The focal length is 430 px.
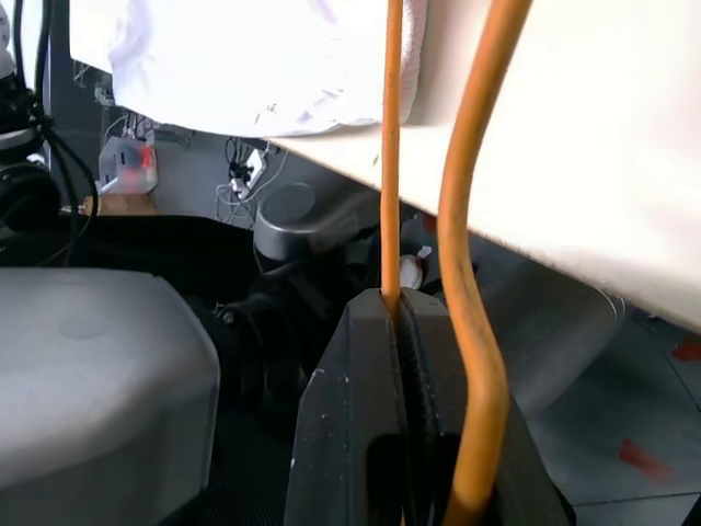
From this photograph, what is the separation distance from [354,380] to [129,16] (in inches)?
15.75

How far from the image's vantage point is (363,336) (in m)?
0.071

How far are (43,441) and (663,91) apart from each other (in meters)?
0.215

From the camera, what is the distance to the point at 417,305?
80 millimetres

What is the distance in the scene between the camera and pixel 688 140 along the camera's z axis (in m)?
0.100

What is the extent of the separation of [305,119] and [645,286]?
0.496 feet

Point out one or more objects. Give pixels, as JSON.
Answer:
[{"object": "wire", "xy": [391, 166]}]

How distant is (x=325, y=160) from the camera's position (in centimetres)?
19.7

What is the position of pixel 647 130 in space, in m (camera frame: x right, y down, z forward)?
(0.075, -0.033, 0.106)

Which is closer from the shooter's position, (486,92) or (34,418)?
(486,92)

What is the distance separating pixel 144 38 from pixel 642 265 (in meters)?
0.372

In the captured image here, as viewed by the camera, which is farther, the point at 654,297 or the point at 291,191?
the point at 291,191

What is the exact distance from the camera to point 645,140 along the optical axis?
4.19 inches

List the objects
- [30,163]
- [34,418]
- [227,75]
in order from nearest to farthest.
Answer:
[34,418]
[227,75]
[30,163]

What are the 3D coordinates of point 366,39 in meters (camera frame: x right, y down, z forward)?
(0.008, -0.087, 0.166)

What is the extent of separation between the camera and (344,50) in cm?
17.7

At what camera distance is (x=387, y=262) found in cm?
9.0

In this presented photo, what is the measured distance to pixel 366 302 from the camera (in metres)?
0.081
